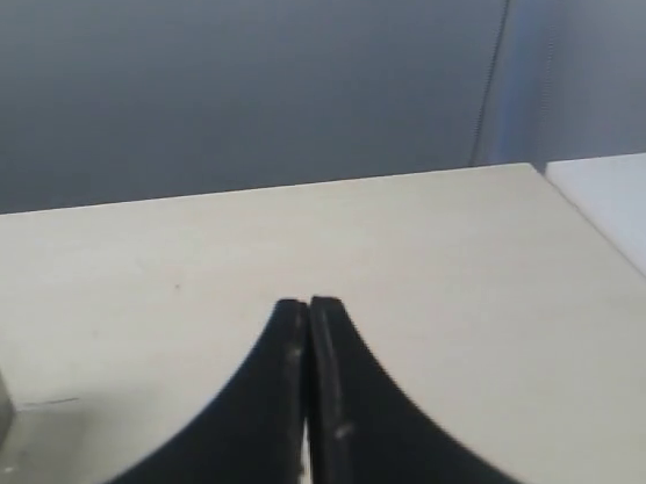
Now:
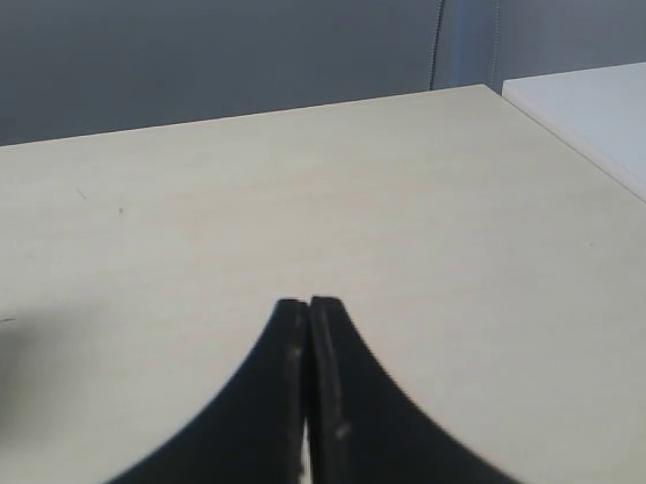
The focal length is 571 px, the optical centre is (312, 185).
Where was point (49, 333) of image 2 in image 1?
[113, 416]
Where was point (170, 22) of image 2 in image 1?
[226, 87]
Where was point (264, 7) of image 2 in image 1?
[315, 75]
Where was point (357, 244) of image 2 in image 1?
[396, 340]
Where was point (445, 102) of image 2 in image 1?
[486, 183]
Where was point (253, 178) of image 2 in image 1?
[300, 258]
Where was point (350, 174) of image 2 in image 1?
[391, 260]
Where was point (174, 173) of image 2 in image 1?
[226, 248]
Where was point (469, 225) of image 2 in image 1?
[505, 328]
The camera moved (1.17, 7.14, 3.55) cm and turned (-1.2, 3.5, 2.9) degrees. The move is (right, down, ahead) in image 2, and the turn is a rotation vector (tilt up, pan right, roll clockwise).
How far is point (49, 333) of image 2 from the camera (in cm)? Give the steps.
Same point in image 1: (113, 416)
Lens distortion: small
Without the rotation = (113, 416) rotated by (1.2, -3.5, -2.9) degrees = (87, 418)
Disparity in y = 418 − 333 = 85 px
Pixels from centre = 418 − 185 = 233 px
Depth = (focal length × move down − pixels from centre × move ahead) ÷ disparity = (571 × 7.14 − 233 × 3.55) ÷ 85 = (4076.94 − 827.15) ÷ 85 = 3249.79 ÷ 85 = 38.2 cm
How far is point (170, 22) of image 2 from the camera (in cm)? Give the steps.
Same point in image 1: (226, 87)
Lens distortion: small
Without the rotation = (226, 87) rotated by (1.2, -3.5, -2.9) degrees = (184, 79)
Disparity in y = 79 − 22 = 57 px
Pixels from centre = 79 − 185 = -106 px
Depth = (focal length × move down − pixels from centre × move ahead) ÷ disparity = (571 × 7.14 − (-106) × 3.55) ÷ 57 = (4076.94 − (-376.3)) ÷ 57 = 4453.24 ÷ 57 = 78.1 cm
